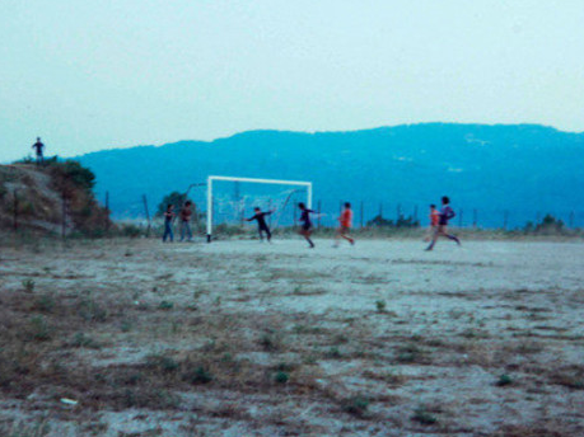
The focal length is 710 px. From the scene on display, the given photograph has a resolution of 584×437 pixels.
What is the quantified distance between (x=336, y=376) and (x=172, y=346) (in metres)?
2.07

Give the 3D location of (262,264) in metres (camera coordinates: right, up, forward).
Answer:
(-0.77, -1.22, 18.67)

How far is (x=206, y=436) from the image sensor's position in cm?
465

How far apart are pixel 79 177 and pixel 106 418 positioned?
40.0 metres

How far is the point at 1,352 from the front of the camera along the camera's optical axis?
270 inches

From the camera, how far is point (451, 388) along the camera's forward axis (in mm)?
6001

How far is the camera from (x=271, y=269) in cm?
1695

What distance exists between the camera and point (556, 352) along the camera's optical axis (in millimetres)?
7361

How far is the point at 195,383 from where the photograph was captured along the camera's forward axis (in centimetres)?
607

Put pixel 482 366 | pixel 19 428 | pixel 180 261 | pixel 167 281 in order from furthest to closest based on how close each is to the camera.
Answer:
pixel 180 261, pixel 167 281, pixel 482 366, pixel 19 428

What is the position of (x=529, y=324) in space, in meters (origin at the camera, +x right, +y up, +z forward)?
(3.05, -1.36, 9.12)

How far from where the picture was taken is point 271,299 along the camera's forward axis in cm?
1147

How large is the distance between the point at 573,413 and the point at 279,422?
2187 mm

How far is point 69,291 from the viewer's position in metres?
12.1

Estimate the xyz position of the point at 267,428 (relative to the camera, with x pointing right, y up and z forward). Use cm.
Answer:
(-17, -144, 484)

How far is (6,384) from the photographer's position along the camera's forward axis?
584cm

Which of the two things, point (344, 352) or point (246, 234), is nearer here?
point (344, 352)

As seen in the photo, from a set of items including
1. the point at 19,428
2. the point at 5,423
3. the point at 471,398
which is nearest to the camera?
the point at 19,428

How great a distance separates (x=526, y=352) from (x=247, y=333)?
3084 millimetres

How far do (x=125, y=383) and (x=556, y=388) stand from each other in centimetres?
364

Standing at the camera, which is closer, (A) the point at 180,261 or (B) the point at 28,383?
(B) the point at 28,383

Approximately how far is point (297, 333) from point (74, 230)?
3152 cm

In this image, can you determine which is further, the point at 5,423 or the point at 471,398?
the point at 471,398
